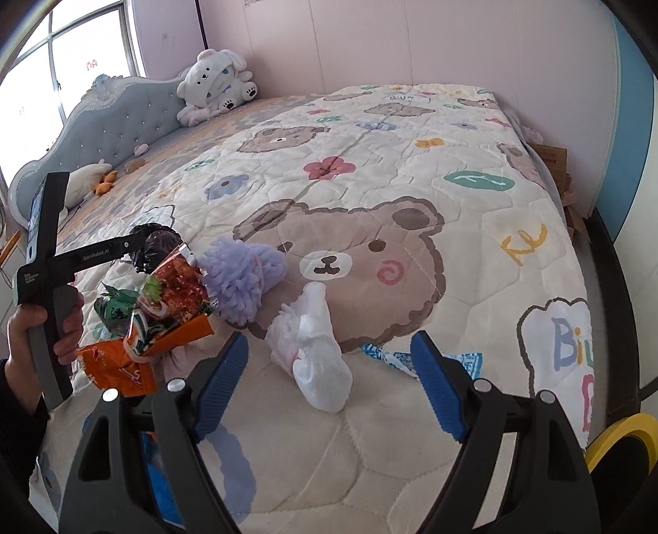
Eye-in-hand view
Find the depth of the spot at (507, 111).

I'd estimate 71.0 centimeters.

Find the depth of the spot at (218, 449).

I'd estimate 11.6 centimeters.

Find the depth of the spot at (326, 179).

I'd estimate 35.0 centimeters.

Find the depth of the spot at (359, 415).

I'd estimate 12.7 centimeters.

